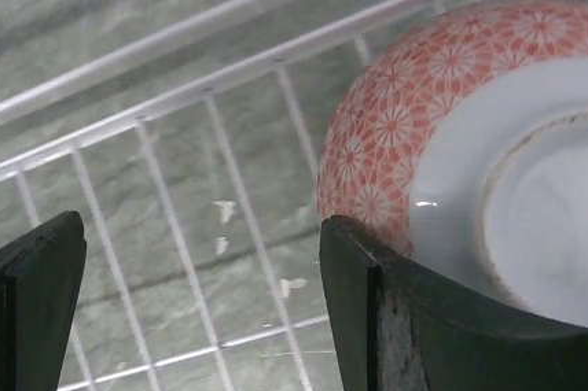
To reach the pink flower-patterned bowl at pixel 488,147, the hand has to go right.
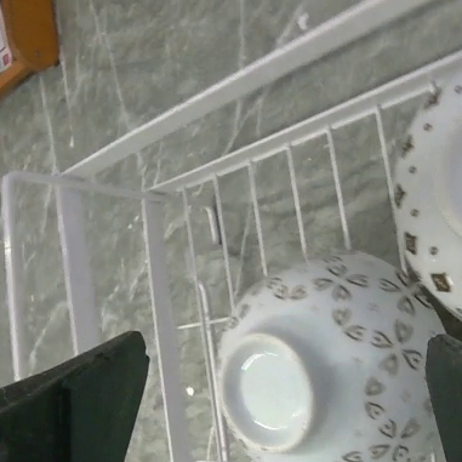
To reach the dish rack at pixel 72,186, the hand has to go left.
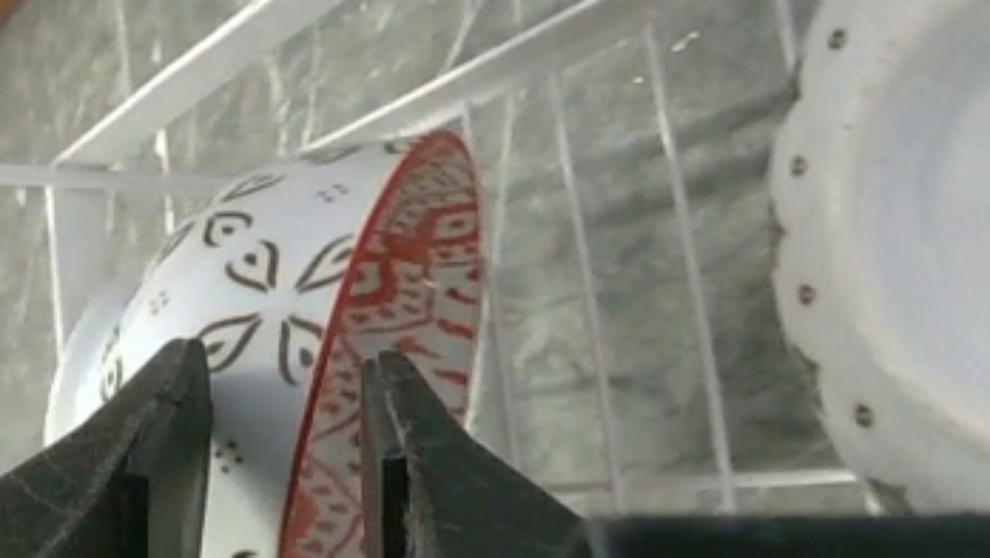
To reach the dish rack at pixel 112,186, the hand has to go left.
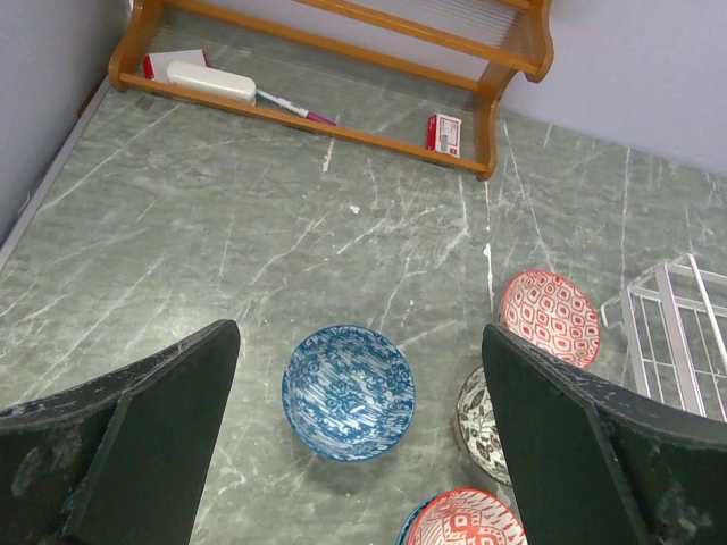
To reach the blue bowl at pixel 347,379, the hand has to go left.
